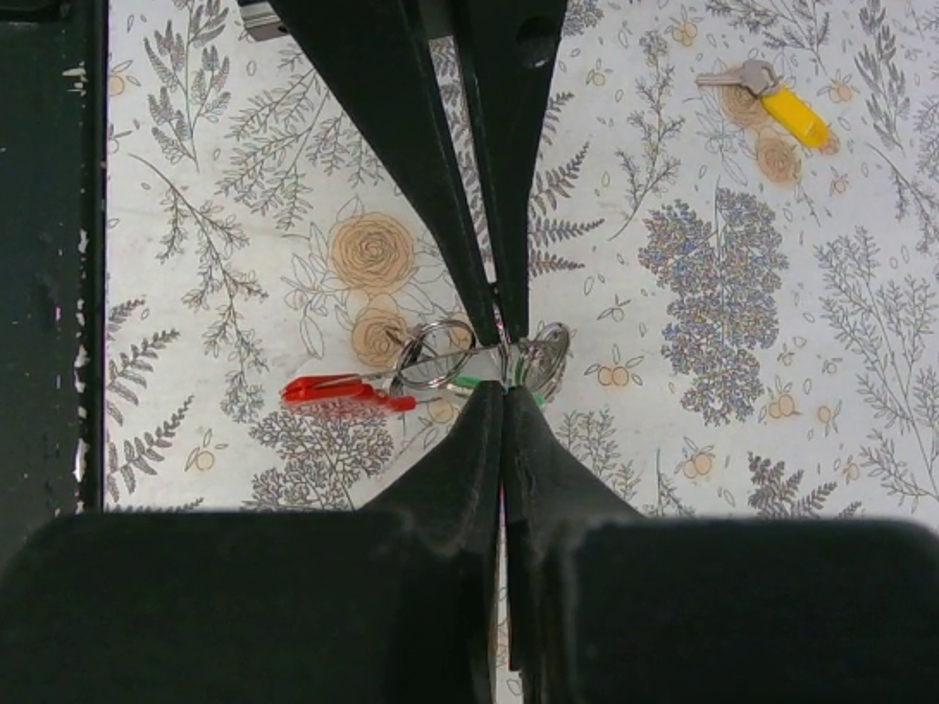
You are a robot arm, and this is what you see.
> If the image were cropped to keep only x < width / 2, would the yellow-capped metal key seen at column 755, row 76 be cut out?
yes
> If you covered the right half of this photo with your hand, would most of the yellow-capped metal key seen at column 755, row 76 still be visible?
no
